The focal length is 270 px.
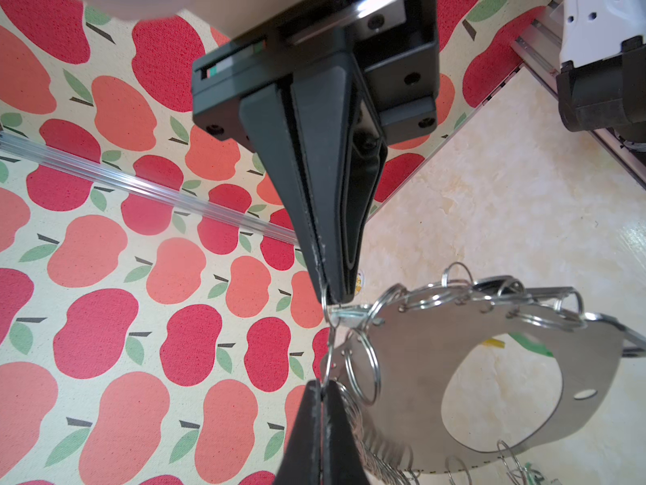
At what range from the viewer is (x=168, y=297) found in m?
0.710

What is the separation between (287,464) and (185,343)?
0.729 meters

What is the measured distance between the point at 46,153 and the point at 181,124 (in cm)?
37.7

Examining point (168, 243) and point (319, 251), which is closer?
point (319, 251)

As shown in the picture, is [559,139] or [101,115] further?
[101,115]

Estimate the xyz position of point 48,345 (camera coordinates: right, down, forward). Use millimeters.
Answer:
(-570, 200, 560)

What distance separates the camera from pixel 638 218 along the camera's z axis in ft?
1.050

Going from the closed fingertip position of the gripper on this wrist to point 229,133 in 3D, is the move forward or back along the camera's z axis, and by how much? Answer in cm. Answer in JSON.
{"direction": "forward", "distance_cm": 3.2}

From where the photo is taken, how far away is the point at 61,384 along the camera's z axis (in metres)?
0.543

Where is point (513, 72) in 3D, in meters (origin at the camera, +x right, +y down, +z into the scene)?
(0.373, -0.311, 0.529)

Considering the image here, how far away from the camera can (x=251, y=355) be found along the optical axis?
0.742 metres

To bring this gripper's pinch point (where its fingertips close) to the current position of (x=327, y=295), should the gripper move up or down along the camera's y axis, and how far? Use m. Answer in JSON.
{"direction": "up", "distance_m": 0.030}

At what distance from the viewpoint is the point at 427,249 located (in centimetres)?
59.5

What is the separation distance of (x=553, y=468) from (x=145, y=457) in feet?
2.250

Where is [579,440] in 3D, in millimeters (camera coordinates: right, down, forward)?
(294, 212, 317)

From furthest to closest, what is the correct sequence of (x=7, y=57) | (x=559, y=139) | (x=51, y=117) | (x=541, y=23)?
(x=51, y=117)
(x=7, y=57)
(x=541, y=23)
(x=559, y=139)

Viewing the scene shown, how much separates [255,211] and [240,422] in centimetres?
55.8

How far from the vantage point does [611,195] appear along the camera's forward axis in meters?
0.347

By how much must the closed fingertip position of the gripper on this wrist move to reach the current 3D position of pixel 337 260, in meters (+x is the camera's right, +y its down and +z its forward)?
(0.007, -0.043, 0.006)

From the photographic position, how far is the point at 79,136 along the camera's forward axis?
67.5 cm

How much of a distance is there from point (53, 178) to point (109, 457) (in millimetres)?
642

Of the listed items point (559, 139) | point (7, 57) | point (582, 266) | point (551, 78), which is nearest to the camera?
point (582, 266)

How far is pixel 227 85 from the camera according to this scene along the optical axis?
0.107m

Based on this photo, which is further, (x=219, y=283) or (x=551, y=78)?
(x=219, y=283)

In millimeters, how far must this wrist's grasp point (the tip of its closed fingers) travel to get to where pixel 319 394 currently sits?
12

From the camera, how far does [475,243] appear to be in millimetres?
497

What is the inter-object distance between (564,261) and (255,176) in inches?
27.46
